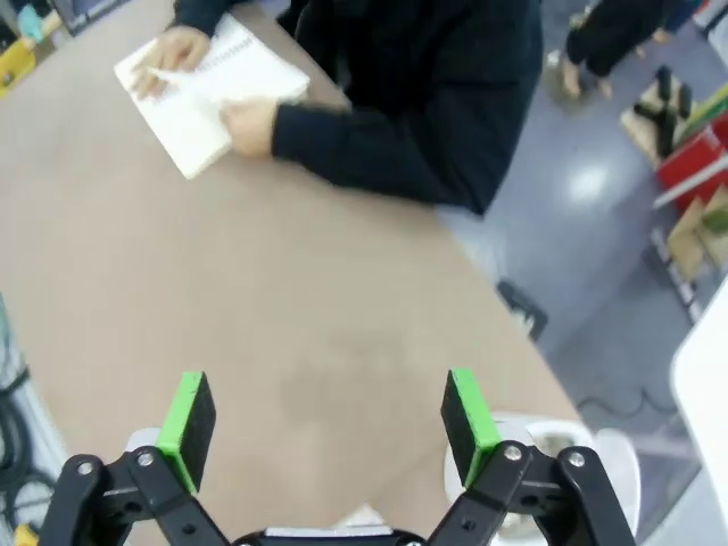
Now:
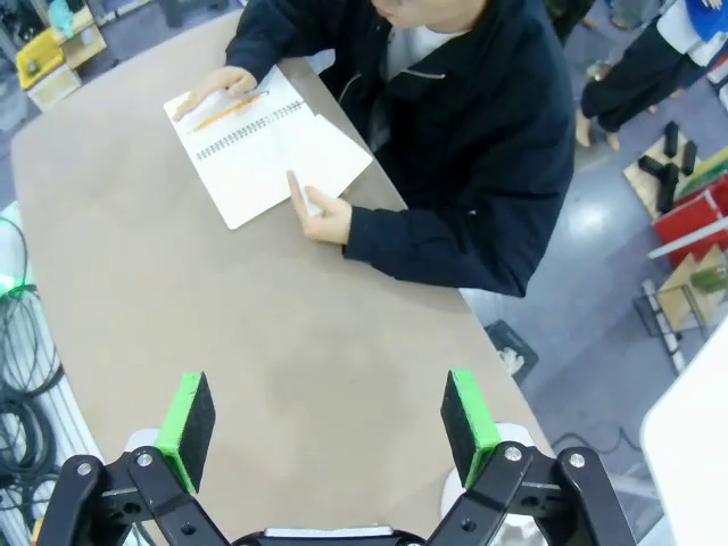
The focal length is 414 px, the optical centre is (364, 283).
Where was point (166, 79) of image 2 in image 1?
[118, 44]
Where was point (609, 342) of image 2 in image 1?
[622, 297]
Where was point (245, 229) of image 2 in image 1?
[204, 176]
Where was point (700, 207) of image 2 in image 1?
[702, 146]
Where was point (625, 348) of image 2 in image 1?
[639, 302]
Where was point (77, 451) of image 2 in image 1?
[52, 446]
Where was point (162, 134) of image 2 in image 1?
[113, 96]
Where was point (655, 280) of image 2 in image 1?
[663, 228]
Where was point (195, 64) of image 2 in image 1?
[146, 26]
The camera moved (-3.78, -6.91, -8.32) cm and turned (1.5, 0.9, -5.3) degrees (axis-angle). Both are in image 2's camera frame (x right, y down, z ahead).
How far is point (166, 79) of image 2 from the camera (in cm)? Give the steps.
In image 1: (118, 44)
Lens distortion: too large to triangulate
Estimated depth ≈ 63.6 cm
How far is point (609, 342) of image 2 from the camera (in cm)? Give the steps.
In image 1: (622, 297)
Lens distortion: too large to triangulate
Estimated depth ≈ 157.2 cm
